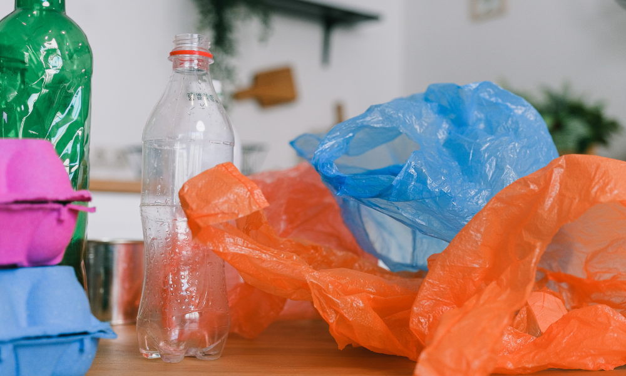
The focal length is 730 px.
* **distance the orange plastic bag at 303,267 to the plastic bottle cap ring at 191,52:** 16.9 cm
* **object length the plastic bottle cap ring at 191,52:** 3.0 cm
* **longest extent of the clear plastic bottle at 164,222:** 23.1 cm
